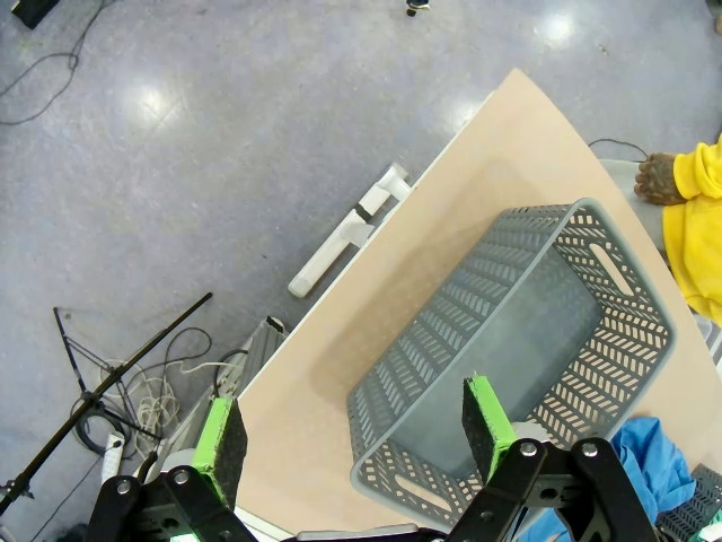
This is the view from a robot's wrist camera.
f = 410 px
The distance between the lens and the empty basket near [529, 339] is 43.7 centimeters.
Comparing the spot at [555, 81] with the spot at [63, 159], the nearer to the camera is the spot at [63, 159].
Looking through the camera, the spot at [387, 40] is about 117.4 centimeters away.
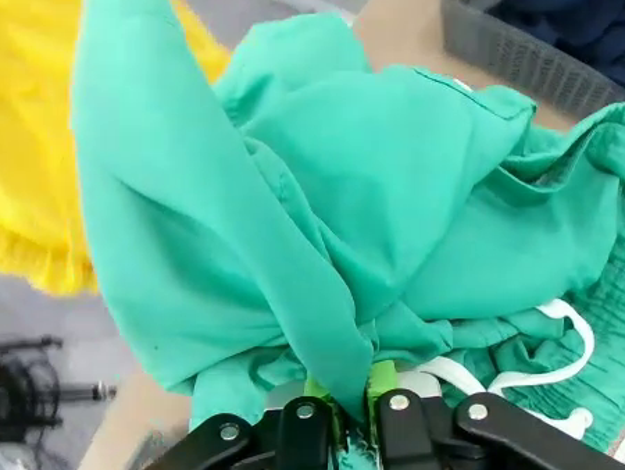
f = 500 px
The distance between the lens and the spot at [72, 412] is 164.4 centimeters.
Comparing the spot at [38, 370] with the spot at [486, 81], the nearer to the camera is the spot at [486, 81].
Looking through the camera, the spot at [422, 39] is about 66.3 centimeters away.
